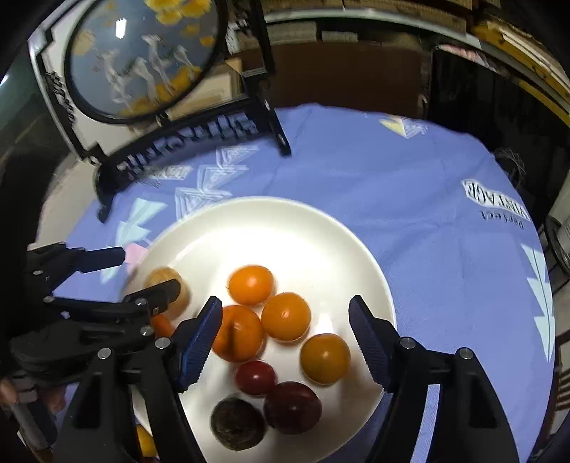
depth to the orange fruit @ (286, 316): 14.7 cm
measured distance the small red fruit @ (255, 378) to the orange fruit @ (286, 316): 5.0 cm
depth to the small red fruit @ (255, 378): 13.0 cm
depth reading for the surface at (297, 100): 87.8 cm
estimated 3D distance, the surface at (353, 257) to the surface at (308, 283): 4.6 cm
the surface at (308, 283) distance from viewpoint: 19.3 cm
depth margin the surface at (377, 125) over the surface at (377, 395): 24.5 cm
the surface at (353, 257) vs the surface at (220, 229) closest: the surface at (353, 257)
